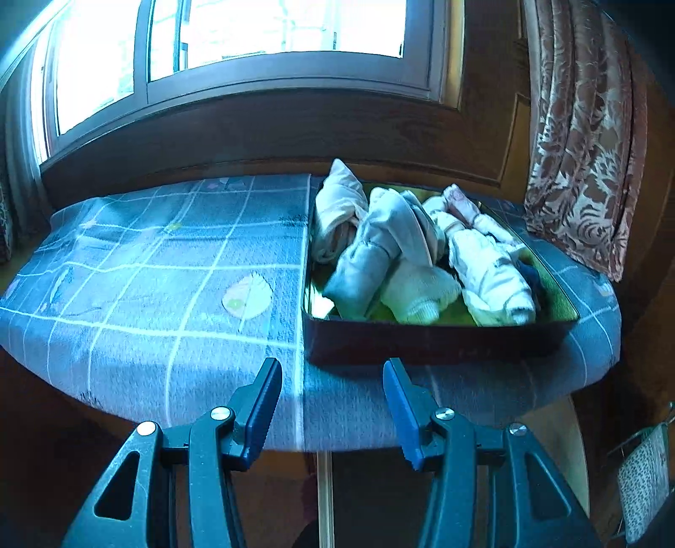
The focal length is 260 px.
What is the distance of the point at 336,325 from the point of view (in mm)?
162

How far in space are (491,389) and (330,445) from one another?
14.2 cm

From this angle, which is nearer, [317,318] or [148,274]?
[317,318]

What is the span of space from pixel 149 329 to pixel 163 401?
78 millimetres

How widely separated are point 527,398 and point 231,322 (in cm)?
28.1

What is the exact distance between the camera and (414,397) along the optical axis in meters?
0.086

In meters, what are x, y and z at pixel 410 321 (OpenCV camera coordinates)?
(0.067, 0.028, 0.217)

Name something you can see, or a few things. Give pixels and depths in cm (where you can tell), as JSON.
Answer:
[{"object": "patterned reddish curtain", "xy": [587, 160]}, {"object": "pale leaf motif", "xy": [248, 299], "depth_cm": 23.9}, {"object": "blue grid-patterned cloth", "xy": [169, 274], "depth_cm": 25.8}]

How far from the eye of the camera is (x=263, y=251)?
0.984ft

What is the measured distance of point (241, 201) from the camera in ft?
1.290

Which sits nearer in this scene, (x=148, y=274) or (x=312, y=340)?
(x=312, y=340)

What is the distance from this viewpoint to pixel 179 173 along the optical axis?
1.488 feet

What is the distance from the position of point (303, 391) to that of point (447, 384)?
0.115 meters

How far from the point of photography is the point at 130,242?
30.2 cm

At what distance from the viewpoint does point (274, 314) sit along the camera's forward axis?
228mm

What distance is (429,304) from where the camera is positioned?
0.700 ft

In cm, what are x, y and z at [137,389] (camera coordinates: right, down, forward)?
(-16.0, 8.3, 15.4)

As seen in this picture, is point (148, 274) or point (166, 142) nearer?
point (148, 274)
